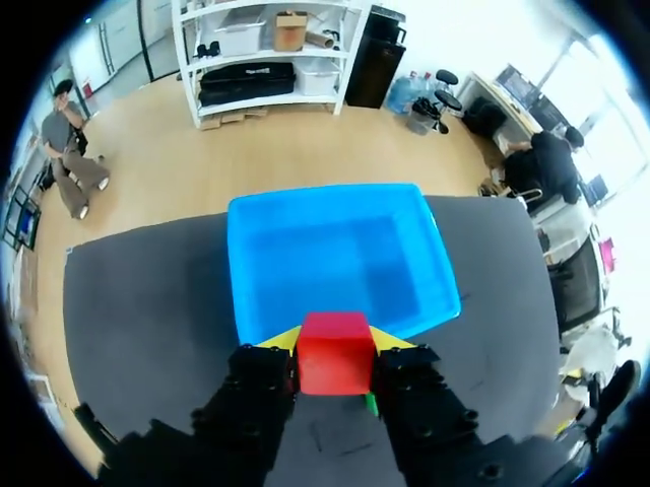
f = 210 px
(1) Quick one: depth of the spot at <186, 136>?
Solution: 1.156 metres
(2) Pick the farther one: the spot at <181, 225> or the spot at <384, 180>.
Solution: the spot at <384, 180>
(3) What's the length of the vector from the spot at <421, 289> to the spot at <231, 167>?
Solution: 1.260 metres
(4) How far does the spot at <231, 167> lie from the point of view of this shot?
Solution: 1.123 metres
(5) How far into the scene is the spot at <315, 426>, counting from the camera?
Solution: 0.189 metres
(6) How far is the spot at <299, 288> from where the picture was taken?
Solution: 0.246 metres
